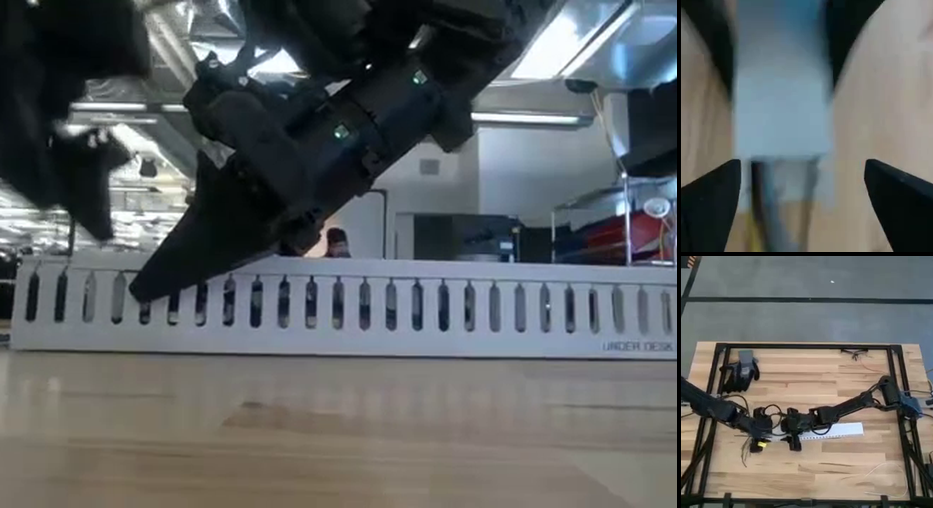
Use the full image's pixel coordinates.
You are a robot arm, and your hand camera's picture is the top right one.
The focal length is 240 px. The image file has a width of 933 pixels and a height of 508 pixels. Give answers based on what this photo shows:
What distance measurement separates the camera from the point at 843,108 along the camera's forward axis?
0.192 m

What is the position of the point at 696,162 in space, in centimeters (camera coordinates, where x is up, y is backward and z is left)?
(-2.6, -15.7, 7.7)

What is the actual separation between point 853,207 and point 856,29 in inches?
4.73

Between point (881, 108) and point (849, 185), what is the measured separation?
2.65 inches

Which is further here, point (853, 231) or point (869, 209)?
point (853, 231)

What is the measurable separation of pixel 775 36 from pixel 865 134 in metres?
0.103

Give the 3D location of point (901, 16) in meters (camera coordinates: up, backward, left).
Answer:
(0.097, -0.225, -0.083)

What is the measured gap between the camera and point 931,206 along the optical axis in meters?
0.069

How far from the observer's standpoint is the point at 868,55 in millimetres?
208

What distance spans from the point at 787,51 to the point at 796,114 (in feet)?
0.119

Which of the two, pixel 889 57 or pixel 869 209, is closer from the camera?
pixel 869 209

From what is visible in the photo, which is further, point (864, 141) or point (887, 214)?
point (864, 141)

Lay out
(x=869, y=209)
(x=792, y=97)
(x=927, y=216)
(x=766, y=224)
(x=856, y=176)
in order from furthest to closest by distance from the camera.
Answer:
1. (x=856, y=176)
2. (x=766, y=224)
3. (x=792, y=97)
4. (x=869, y=209)
5. (x=927, y=216)

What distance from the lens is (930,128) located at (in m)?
0.205

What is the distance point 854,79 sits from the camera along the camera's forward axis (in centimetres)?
20.0

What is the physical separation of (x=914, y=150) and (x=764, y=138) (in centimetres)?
13.1

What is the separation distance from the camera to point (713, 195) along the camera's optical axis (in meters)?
0.068

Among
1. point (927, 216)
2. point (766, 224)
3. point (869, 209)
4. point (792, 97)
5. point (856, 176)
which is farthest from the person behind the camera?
point (856, 176)

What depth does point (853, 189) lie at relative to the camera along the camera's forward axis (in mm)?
179

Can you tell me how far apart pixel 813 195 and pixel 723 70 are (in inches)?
4.10

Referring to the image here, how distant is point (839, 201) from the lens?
17.5 cm

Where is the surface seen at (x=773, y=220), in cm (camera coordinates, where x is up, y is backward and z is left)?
(-6.5, -15.9, 2.3)

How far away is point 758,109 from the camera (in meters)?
0.124
